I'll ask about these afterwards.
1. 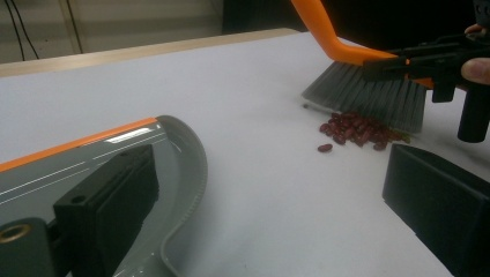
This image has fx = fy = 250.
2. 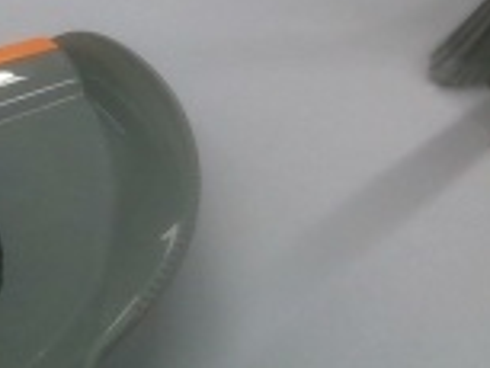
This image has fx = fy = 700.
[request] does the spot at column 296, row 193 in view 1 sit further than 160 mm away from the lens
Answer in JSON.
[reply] {"value": true}
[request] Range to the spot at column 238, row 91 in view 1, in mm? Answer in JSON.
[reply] {"value_mm": 334}
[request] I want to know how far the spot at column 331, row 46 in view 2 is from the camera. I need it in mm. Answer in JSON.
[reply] {"value_mm": 291}
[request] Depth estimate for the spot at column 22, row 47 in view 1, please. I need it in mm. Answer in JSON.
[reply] {"value_mm": 1058}
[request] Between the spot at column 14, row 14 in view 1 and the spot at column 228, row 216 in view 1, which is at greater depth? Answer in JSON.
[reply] {"value": "spot at column 14, row 14 in view 1"}
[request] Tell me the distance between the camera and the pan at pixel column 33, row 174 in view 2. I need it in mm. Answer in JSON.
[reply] {"value_mm": 213}
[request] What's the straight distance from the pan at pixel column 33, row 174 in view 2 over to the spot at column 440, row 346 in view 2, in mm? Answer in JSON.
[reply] {"value_mm": 128}
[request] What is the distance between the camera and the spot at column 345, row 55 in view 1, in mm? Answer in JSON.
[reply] {"value_mm": 272}
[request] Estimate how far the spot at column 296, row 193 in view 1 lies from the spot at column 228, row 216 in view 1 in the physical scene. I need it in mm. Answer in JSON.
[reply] {"value_mm": 61}
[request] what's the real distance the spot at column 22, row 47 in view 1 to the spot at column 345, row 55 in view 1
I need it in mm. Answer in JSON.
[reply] {"value_mm": 1348}
